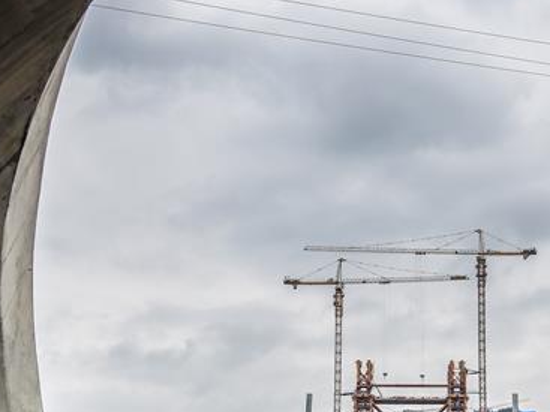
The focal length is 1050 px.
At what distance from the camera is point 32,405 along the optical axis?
1402 centimetres

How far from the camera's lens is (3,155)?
11.2 meters

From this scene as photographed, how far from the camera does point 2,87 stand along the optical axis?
1046 cm

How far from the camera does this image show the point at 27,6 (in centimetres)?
979

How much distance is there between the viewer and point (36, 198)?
13.6 meters

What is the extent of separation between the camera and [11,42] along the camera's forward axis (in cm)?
999

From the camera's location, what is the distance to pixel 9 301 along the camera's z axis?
509 inches
